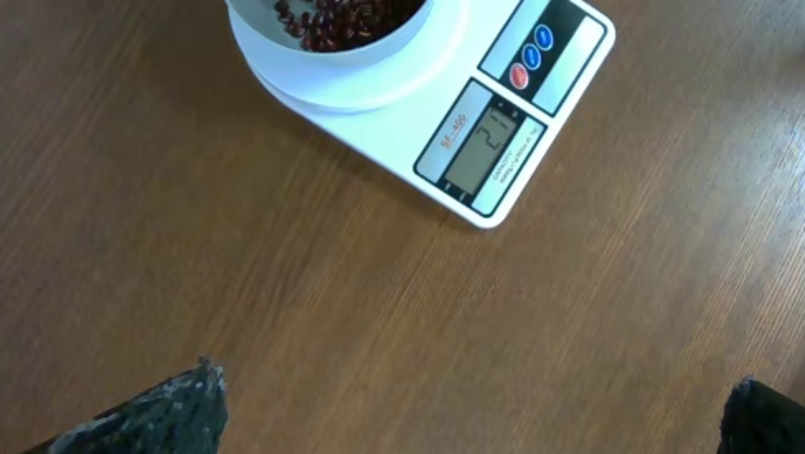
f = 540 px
* **the scale @ column 451, row 113 horizontal side vs hand:** left
* **the scale @ column 451, row 113 camera distance:** 12.7 in
